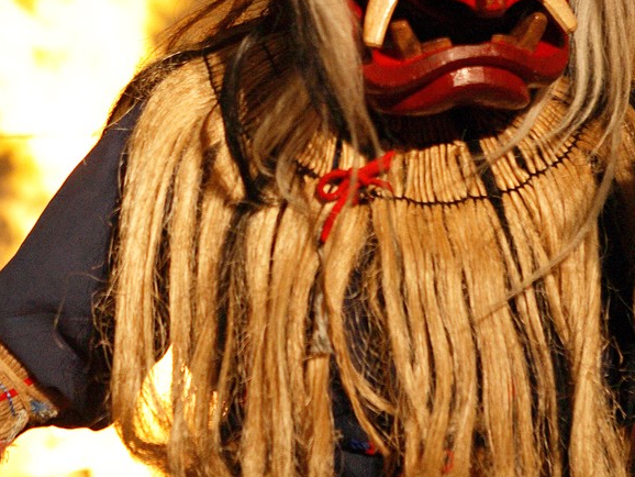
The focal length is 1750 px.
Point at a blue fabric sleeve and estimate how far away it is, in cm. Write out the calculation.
Location: (64, 285)
Opposite edges: (56, 422), (126, 113)
Size in pixels = √((126 − 56)² + (422 − 113)²) = 317 px
True size ≈ 27.5 cm
Depth = focal length × true size / size in pixels = 1750 × 27.5 / 317 = 151.8 cm
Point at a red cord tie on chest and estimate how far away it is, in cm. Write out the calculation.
Location: (349, 187)
Opposite edges: (320, 239), (393, 152)
Size in pixels = √((393 − 320)² + (239 − 152)²) = 114 px
True size ≈ 9.5 cm
Depth = focal length × true size / size in pixels = 1750 × 9.5 / 114 = 145.8 cm
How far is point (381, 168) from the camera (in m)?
1.46
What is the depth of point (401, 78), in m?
1.40
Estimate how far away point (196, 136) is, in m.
1.53
